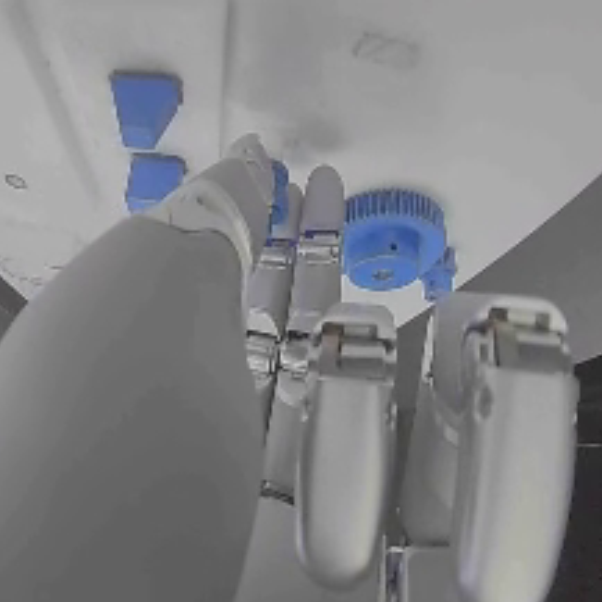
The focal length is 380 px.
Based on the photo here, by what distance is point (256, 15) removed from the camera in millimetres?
94

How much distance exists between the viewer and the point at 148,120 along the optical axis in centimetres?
10.4

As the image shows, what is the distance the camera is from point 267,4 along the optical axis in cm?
9.0

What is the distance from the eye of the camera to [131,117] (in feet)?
0.340
